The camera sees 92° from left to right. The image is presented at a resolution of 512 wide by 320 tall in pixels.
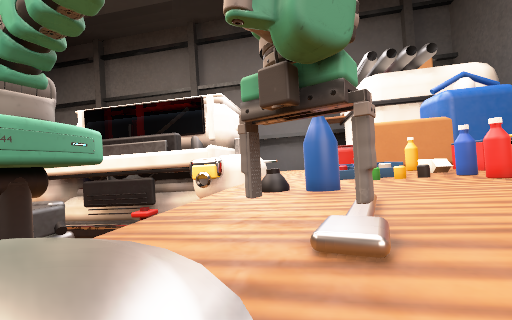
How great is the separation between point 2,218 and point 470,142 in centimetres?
135.4

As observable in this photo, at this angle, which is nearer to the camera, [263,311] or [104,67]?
[263,311]

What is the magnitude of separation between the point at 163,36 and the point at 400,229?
5.491m

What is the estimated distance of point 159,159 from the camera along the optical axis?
259.7 centimetres

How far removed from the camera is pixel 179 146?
9.309ft

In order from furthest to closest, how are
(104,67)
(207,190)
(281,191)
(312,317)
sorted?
(104,67), (207,190), (281,191), (312,317)

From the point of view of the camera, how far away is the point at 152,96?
15.656ft

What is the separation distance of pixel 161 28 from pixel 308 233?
5.484 meters

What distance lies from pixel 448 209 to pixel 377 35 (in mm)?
4589

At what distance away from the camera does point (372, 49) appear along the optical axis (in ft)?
13.417

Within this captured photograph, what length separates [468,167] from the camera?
0.864 meters

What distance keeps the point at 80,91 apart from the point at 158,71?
1797 millimetres

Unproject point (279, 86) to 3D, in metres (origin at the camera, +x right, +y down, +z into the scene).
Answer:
(0.020, -0.063, 0.213)

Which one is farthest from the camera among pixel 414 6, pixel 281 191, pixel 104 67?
pixel 104 67

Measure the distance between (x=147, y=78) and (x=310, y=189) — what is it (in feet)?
16.439

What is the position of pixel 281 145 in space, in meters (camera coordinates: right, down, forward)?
(0.448, -0.255, 4.359)

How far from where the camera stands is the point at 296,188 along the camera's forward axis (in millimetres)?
818

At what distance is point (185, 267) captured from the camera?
0.078 m

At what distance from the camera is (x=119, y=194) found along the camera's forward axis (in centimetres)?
272.3

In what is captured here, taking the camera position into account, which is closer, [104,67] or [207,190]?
[207,190]

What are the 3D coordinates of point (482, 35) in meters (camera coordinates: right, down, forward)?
(2.951, -1.622, 3.235)

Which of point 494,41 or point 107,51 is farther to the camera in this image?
point 107,51

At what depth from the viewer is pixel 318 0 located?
0.565 ft
